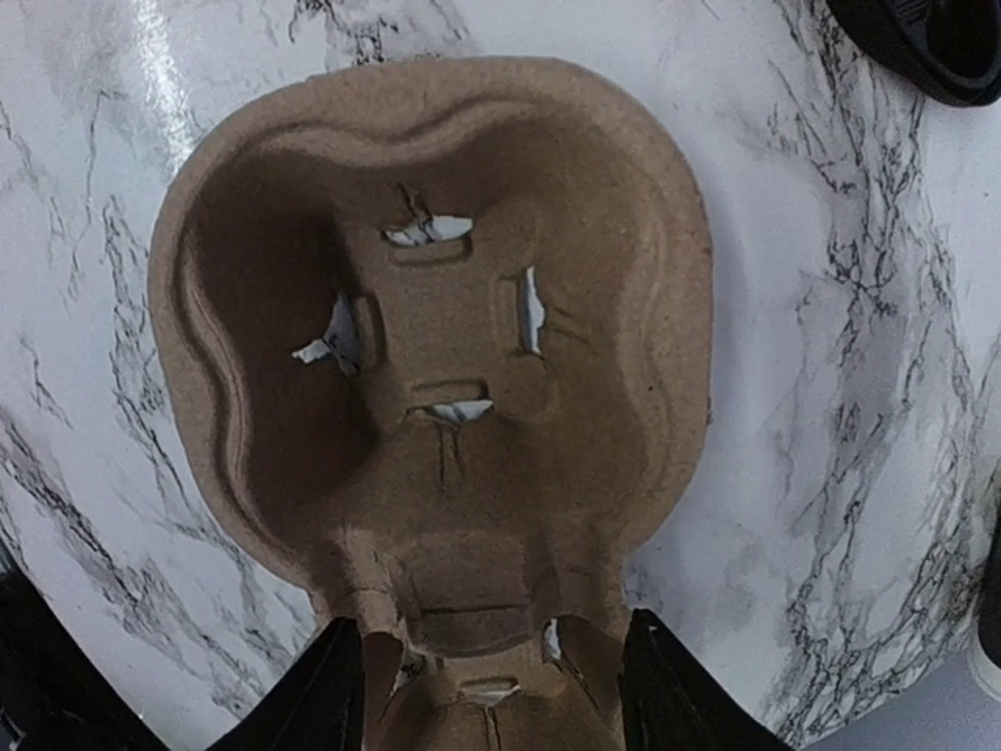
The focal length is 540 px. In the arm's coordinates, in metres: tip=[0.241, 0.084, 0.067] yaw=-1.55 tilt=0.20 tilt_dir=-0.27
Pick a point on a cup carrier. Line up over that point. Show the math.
Cup carrier: pixel (438, 313)
Going straight down, the gripper lands at: (491, 627)
Error right in the image ≈ -0.010 m
Error up in the image ≈ 0.054 m
Image right, in the arm's axes = (cos(yaw), sin(yaw)) = (cos(-1.55), sin(-1.55)) = (0.021, -1.000)
Image up, in the arm's axes = (-sin(yaw), cos(yaw)) = (1.000, 0.021)
Move = error right × image right + error up × image up = -0.010 × (0.021, -1.000) + 0.054 × (1.000, 0.021) = (0.054, 0.011) m
Target = tip + move = (0.241, 0.084) + (0.054, 0.011) = (0.295, 0.095) m
Length of the move = √(0.054² + 0.011²) = 0.055 m
Lined up to begin with (within 0.02 m)? 0.055 ≥ 0.02, so no
